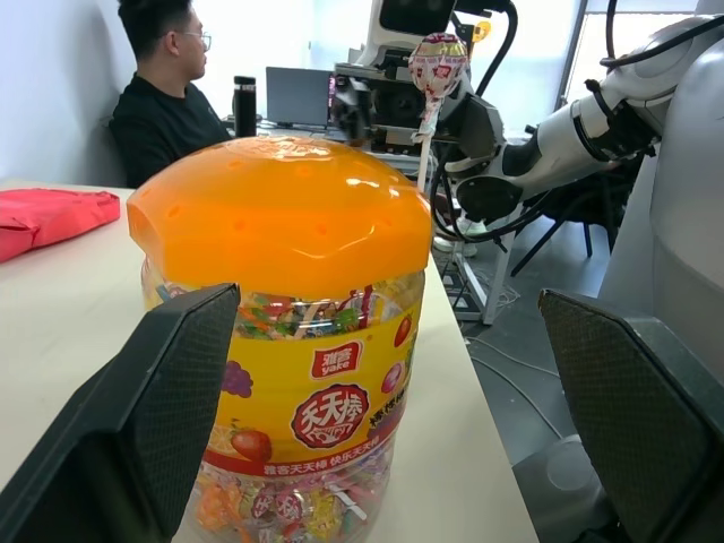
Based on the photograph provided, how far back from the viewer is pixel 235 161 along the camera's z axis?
16.2 centimetres

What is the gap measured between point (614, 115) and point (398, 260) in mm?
305

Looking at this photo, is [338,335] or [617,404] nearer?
[617,404]

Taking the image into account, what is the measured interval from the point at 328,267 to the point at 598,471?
8.9 cm

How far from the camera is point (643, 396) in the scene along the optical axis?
6.7 cm

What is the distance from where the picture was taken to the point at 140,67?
1.148 metres

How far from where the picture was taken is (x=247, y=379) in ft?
0.492

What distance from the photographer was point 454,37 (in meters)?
0.220

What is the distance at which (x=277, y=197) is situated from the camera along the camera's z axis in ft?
0.481

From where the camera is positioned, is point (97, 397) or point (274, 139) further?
point (274, 139)

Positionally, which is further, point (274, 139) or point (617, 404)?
point (274, 139)

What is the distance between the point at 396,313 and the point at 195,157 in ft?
0.322

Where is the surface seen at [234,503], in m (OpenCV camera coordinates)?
(-0.054, 0.098, 0.187)

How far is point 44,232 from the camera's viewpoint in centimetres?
57.8

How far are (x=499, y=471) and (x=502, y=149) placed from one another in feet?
0.901

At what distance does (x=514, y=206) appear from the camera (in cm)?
44.3

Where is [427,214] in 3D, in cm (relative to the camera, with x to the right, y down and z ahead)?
(2.5, -2.2, 17.5)

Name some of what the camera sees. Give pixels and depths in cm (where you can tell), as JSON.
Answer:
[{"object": "seated person", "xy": [165, 102]}, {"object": "yellow-red label", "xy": [317, 408], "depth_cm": 16.0}]
